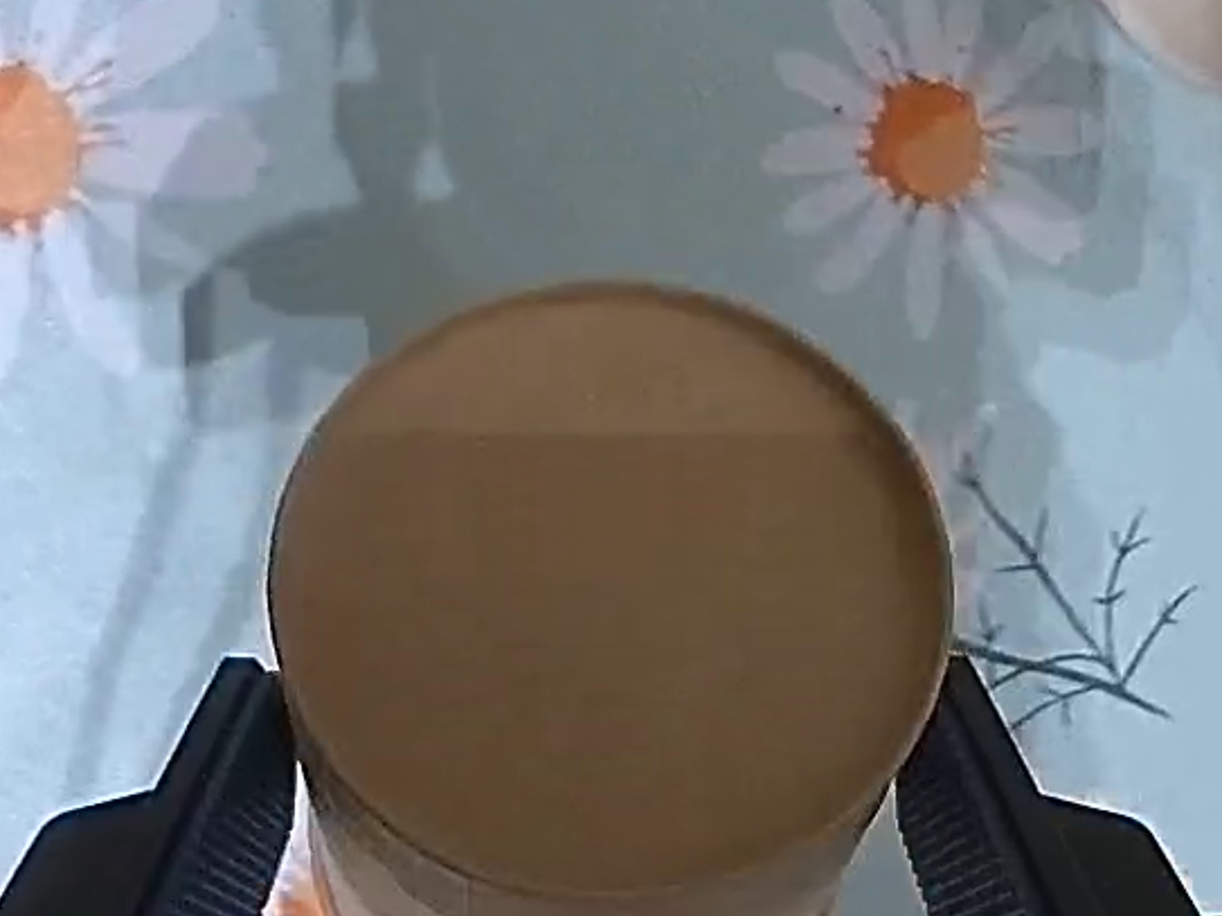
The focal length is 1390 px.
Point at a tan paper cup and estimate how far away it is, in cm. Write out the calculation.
Pixel: (611, 579)
Edges: (299, 735), (951, 614)
Size in pixels = sqrt((951 - 299)**2 + (735 - 614)**2) = 663 px
Real size ~ 4.9 cm
Depth = focal length * real size / size in pixels = 1390 * 4.9 / 663 = 10.3 cm
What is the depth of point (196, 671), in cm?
19.8
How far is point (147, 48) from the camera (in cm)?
17.8
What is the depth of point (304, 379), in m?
0.192
